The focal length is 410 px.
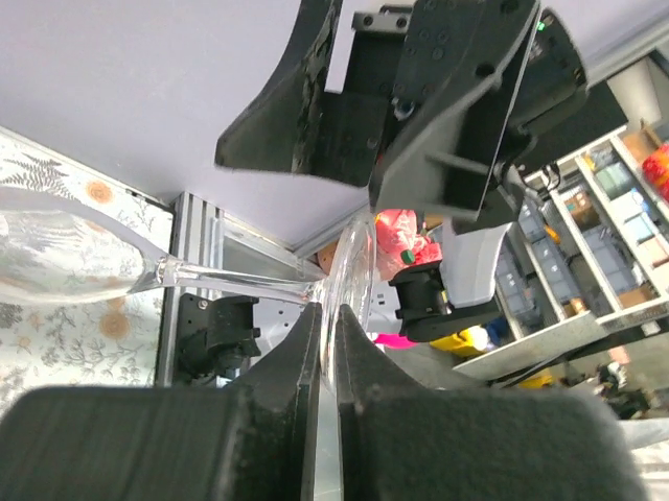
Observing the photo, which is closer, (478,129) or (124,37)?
(478,129)

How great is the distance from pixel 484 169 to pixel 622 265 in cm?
411.6

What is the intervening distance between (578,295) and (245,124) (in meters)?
4.16

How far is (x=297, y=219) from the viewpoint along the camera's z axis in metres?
0.88

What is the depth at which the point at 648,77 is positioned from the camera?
12.437 feet

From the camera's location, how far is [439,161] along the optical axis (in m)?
0.17

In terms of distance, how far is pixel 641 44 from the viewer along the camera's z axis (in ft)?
2.00

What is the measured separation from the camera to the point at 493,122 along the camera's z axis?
18.6cm

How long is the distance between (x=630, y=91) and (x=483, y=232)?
462.8cm

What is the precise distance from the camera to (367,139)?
8.78 inches

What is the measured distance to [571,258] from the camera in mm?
3776

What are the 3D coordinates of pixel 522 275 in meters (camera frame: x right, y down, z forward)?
(1.821, 0.191, 3.983)

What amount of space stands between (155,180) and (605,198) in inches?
159.64

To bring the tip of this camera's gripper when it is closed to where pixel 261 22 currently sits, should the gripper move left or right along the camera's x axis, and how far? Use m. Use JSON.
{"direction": "left", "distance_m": 0.094}

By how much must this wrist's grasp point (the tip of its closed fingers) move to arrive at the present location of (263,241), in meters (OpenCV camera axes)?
(-0.155, -0.049, 0.732)

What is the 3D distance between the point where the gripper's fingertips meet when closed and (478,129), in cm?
11.1

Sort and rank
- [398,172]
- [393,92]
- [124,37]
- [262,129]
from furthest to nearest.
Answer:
[124,37]
[393,92]
[262,129]
[398,172]

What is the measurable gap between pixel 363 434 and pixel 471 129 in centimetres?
18.1

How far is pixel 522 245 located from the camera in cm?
406.2

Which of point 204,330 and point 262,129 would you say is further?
point 204,330

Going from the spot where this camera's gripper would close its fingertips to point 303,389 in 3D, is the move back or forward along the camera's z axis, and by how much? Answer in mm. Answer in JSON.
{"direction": "back", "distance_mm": 78}

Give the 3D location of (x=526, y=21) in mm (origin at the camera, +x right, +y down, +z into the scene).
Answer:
(79, -98, 168)

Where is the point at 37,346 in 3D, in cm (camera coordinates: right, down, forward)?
(-34.9, 10.5, 46.6)

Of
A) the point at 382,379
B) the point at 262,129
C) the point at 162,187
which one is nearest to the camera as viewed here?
the point at 382,379

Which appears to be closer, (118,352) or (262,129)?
(262,129)

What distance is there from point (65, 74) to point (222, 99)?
0.676 ft

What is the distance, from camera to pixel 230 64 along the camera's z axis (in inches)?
22.30
